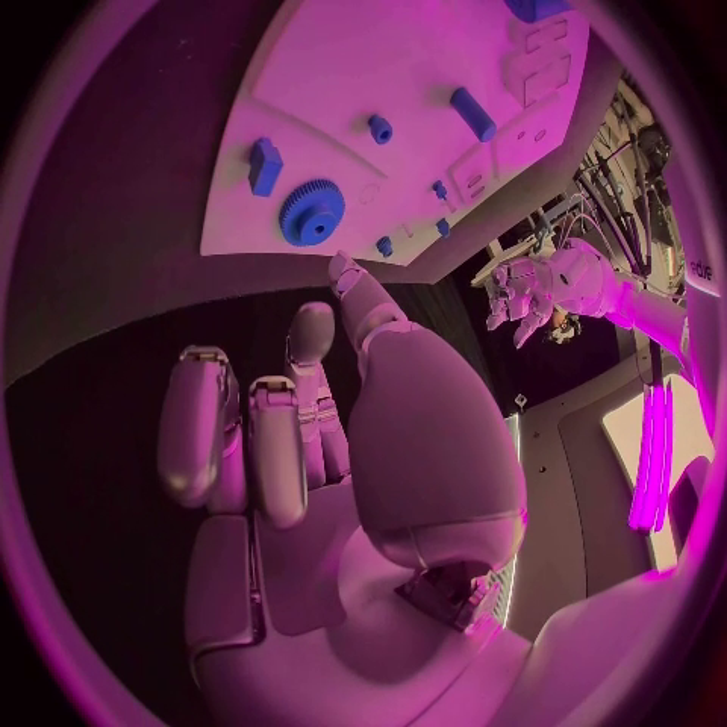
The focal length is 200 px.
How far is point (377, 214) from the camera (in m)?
0.218
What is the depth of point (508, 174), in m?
0.223
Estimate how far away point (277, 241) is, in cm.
17.7
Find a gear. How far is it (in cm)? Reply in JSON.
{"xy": [311, 212], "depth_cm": 14.4}
